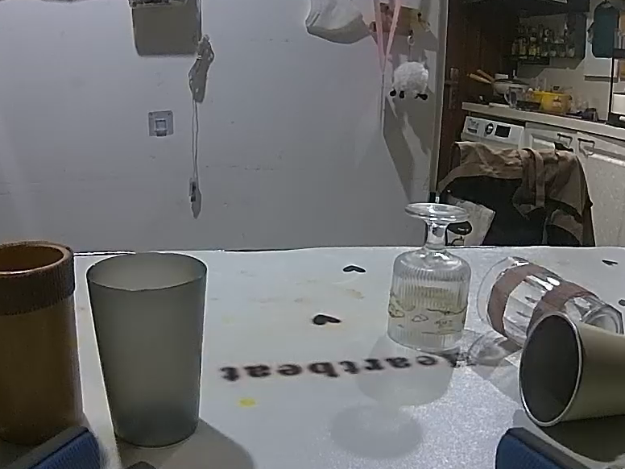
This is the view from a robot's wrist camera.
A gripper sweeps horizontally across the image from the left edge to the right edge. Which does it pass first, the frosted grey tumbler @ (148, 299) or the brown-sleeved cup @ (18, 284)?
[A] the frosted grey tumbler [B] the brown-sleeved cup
B
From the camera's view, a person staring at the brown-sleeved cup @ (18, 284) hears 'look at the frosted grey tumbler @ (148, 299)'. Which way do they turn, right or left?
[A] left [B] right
B
